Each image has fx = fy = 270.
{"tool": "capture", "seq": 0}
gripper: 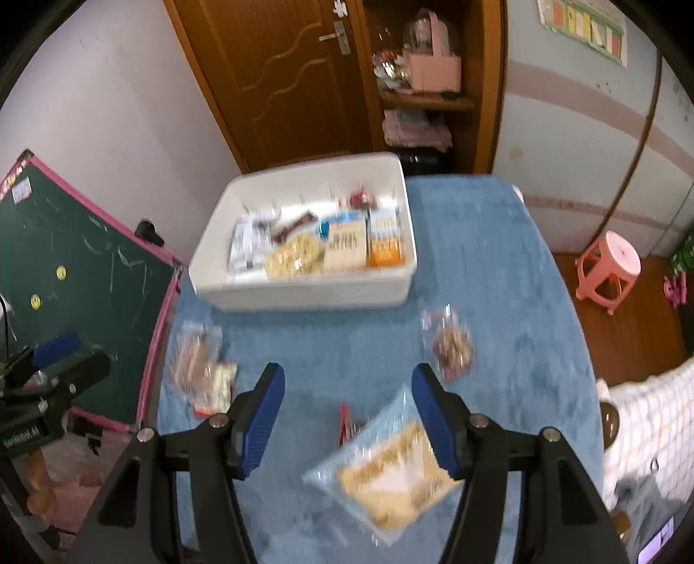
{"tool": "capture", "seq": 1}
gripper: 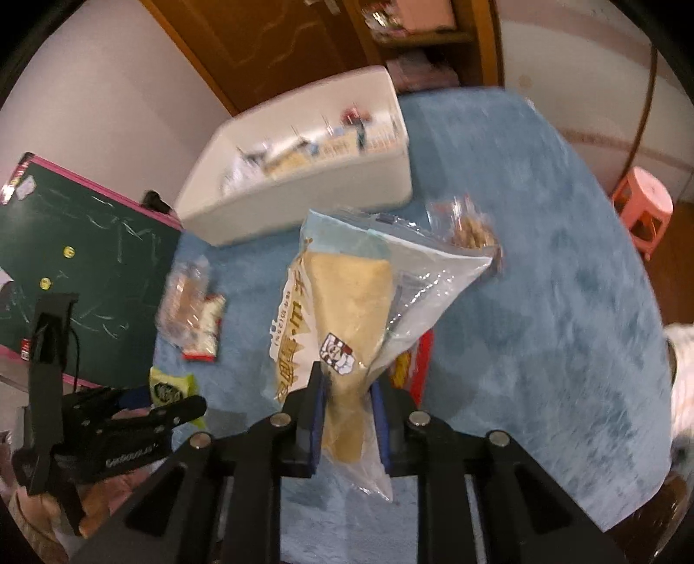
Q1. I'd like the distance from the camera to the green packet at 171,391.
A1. 7.2 in

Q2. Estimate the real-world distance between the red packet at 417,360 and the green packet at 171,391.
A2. 8.3 in

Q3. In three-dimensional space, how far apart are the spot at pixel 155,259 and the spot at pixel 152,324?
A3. 6.9 in

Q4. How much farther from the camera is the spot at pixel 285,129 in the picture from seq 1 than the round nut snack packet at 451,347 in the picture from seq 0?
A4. 4.6 in

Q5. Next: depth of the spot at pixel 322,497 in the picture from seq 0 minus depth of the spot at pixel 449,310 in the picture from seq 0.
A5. -3.5 in

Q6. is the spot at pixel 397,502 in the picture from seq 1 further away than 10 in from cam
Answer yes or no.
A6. No

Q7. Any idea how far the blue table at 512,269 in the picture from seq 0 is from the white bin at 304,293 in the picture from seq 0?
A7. 12.1 in

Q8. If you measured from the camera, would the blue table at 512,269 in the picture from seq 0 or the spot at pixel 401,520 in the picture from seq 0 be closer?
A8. The spot at pixel 401,520 in the picture from seq 0

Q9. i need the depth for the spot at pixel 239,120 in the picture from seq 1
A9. 14.8 in

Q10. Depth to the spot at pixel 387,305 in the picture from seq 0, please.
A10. 14.0 in

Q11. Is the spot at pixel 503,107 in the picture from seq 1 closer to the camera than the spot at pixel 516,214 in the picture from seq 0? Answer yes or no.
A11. Yes

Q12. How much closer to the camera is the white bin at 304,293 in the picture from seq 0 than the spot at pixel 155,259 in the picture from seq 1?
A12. 10.0 in

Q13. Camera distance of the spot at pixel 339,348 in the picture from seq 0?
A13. 13.3 in

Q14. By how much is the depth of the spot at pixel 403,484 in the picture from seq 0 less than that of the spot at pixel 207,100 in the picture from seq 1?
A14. 31.0 in

